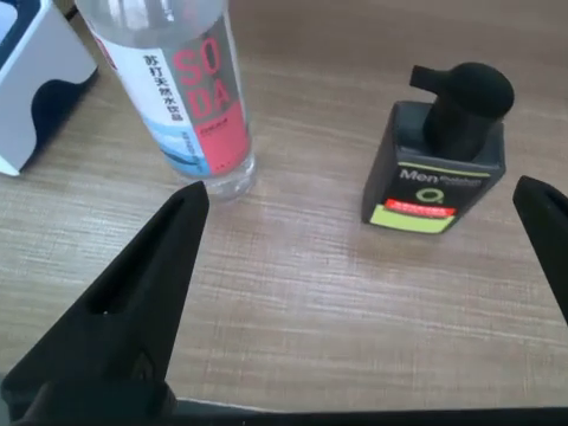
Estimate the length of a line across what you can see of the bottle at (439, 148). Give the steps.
Physical span: about 6.7 cm
Opposite edges: (386, 130), (504, 171)
Span in the image = sqrt((504 - 386)^2 + (171 - 130)^2) = 125 px
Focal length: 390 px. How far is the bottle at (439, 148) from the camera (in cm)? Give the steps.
Distance from the camera = focal length * physical span / span in the image = 390 * 6.7 / 125 = 20.9 cm
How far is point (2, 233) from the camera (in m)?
0.25
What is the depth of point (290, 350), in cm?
24.7
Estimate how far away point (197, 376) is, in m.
0.23
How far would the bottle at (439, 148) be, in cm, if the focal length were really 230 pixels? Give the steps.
Distance from the camera = focal length * physical span / span in the image = 230 * 6.7 / 125 = 12.3 cm
